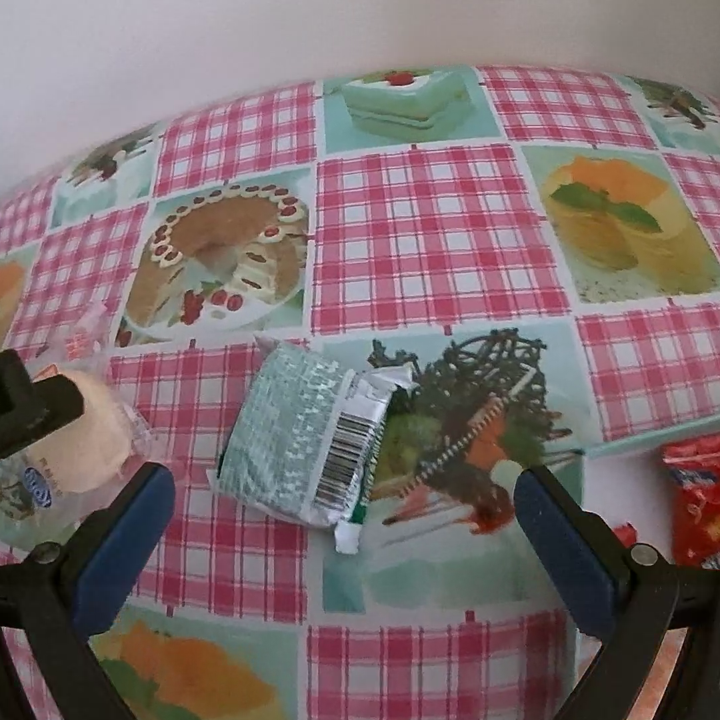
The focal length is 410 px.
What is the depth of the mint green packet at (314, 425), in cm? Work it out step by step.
Physical size ≈ 6.1 cm
Edges: (283, 519), (336, 361)
Apparent size = √((336 − 283)² + (519 − 361)²) = 167 px
Distance from the camera = focal length × physical size / apparent size = 410 × 6.1 / 167 = 15.0 cm
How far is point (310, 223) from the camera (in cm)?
22.2
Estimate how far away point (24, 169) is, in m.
0.353
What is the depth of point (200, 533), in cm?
15.5
